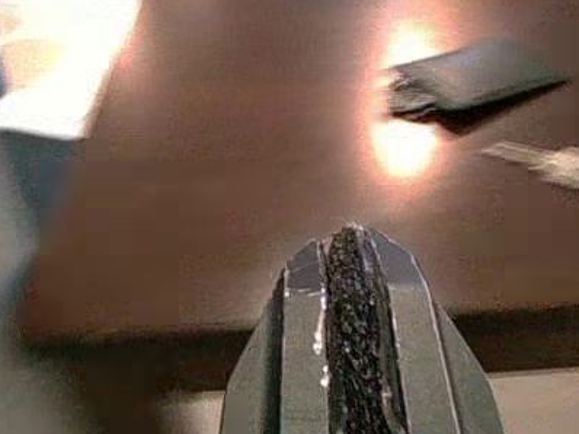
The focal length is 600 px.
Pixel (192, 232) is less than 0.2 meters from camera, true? No.
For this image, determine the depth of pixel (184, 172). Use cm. Looks like 31.3 centimeters.
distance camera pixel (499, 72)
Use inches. Pixel (499, 72) sits about 14.8 inches away.
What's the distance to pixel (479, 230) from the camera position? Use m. Depth: 0.273 meters.
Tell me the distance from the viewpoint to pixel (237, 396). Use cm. About 7.6 centimeters.
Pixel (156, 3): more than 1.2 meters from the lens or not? No.
